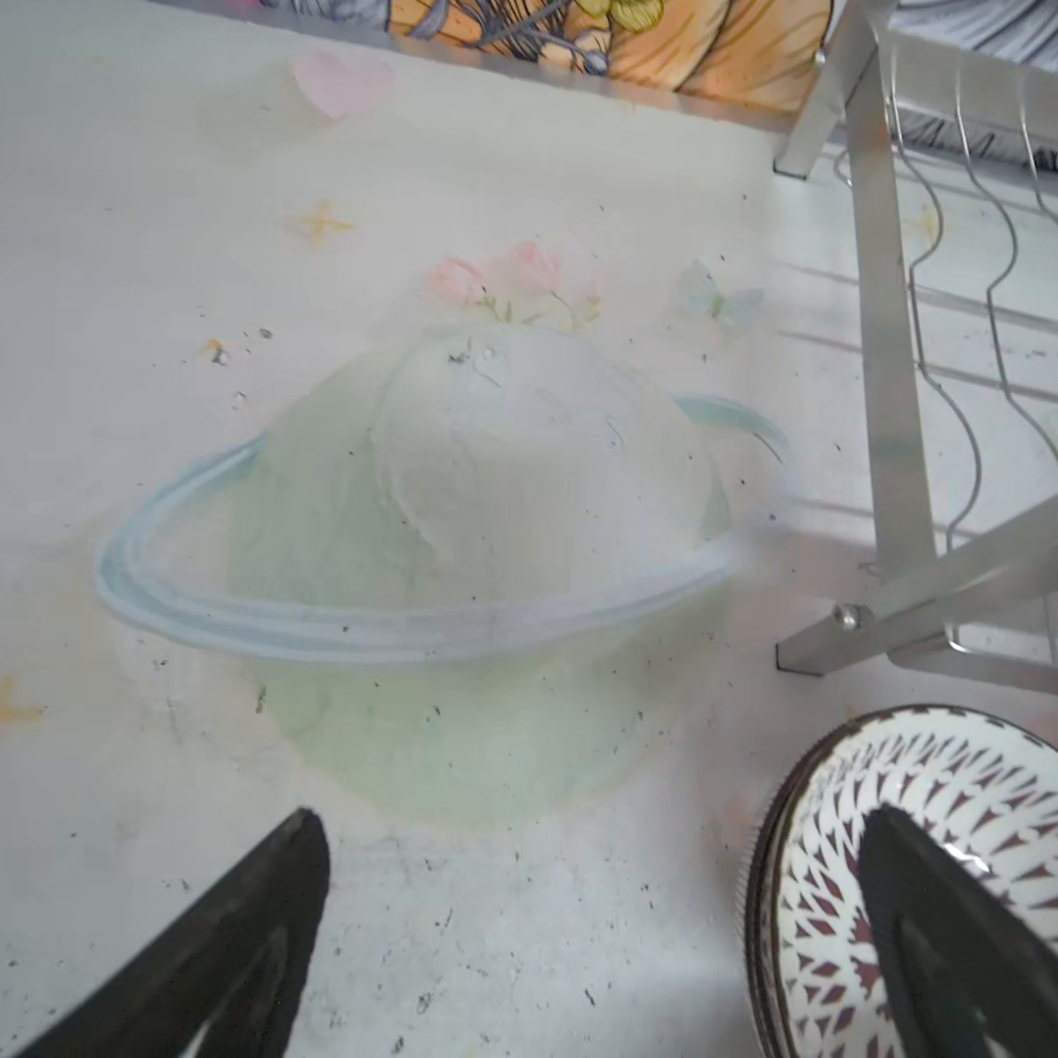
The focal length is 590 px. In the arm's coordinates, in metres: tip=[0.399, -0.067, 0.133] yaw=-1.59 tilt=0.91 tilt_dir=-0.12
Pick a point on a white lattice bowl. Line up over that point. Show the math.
White lattice bowl: pixel (1022, 817)
Spot straight below the gripper: (543, 828)
Gap right in the image ≈ 0.146 m
Gap up in the image ≈ 0.003 m
Image right, in the arm's axes = (cos(yaw), sin(yaw)) = (cos(-1.59), sin(-1.59)) = (-0.019, -1.000)
Image up, in the arm's axes = (-sin(yaw), cos(yaw)) = (1.000, -0.019)
Move = gap right * image right + gap up * image up = 0.146 * (-0.019, -1.000) + 0.003 * (1.000, -0.019) = (0.000, -0.146) m
New position = tip + move = (0.399, -0.067) + (0.000, -0.146) = (0.399, -0.213) m
Length of the move = sqrt(0.000^2 + (-0.146)^2) = 0.146 m
Lined up to begin with (within 0.02 m)? 0.146 >= 0.02, so no
